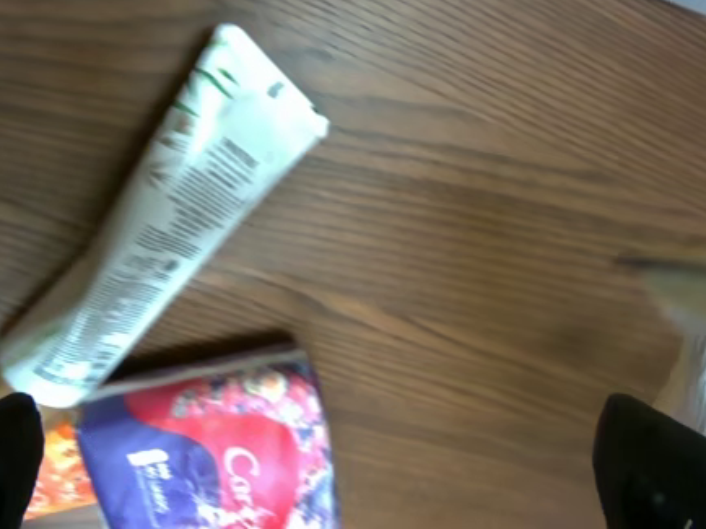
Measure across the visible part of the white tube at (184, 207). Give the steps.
Actual size ~ 18.6 cm
Edge pixels: (48, 406), (278, 70)
Apparent size = sqrt((278 - 48)**2 + (406 - 70)**2) = 407 px
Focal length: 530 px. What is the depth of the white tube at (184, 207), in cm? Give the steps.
Distance from the camera = focal length * actual size / apparent size = 530 * 18.6 / 407 = 24.2 cm
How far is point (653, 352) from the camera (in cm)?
36.4
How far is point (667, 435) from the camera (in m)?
0.075
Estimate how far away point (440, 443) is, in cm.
35.6
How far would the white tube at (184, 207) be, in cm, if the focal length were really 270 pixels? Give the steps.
Distance from the camera = focal length * actual size / apparent size = 270 * 18.6 / 407 = 12.3 cm
